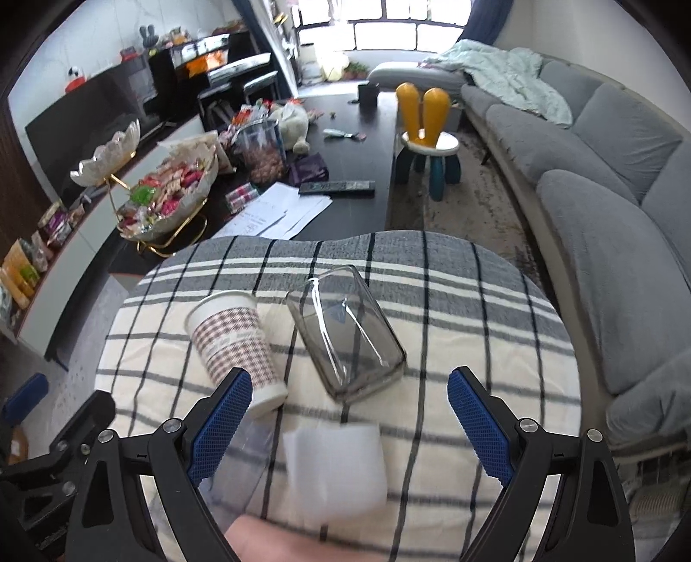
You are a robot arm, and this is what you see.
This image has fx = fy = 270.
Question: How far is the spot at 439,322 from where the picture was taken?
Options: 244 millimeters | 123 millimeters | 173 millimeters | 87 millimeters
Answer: 244 millimeters

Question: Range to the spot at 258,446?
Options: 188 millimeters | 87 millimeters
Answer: 188 millimeters

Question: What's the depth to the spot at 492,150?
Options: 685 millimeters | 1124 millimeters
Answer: 1124 millimeters

